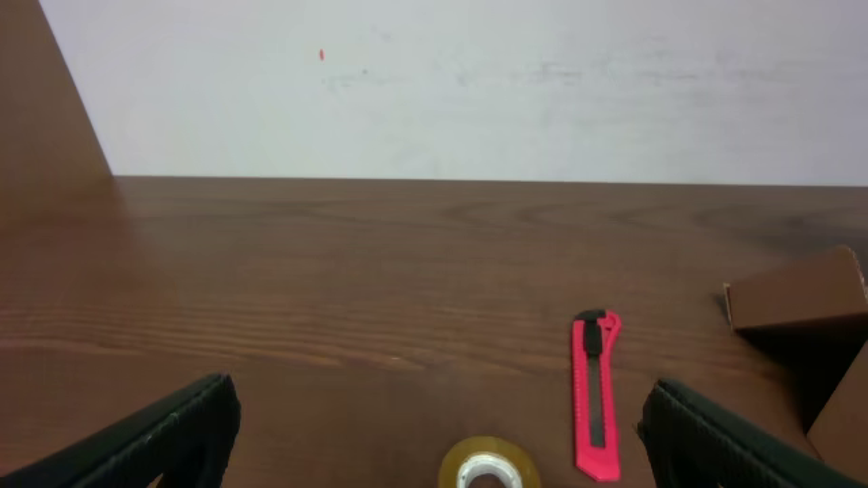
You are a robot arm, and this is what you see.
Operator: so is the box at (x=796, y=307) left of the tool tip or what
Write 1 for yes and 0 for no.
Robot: 0
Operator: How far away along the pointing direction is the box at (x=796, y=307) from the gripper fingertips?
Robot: Approx. 16.4 cm
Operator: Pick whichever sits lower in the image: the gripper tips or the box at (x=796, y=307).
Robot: The gripper tips
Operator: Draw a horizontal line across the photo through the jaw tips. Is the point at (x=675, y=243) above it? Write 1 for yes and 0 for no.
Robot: 1
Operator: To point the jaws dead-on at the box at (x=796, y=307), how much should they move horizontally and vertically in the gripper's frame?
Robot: Right: 23.2 cm, down: 8.7 cm
